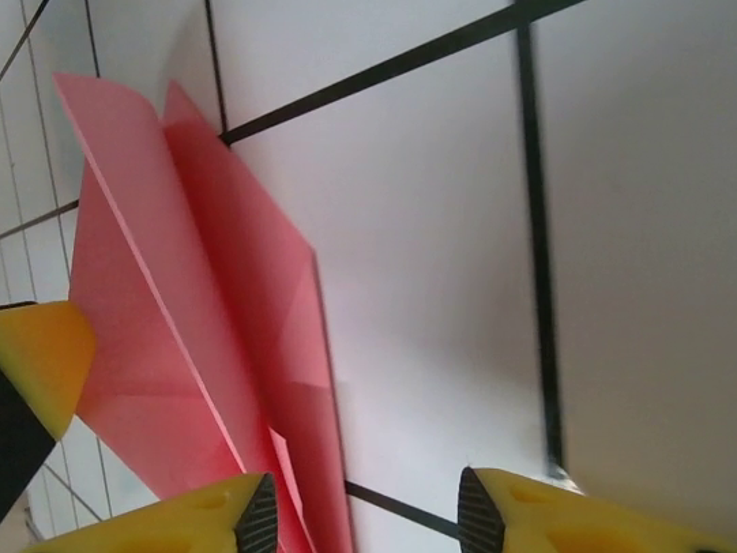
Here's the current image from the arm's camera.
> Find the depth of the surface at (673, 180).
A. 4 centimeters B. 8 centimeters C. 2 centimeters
B
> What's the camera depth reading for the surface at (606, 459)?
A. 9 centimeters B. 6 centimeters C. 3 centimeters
A
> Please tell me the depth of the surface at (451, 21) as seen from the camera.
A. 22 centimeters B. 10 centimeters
B
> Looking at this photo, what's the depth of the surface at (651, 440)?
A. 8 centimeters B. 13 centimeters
A
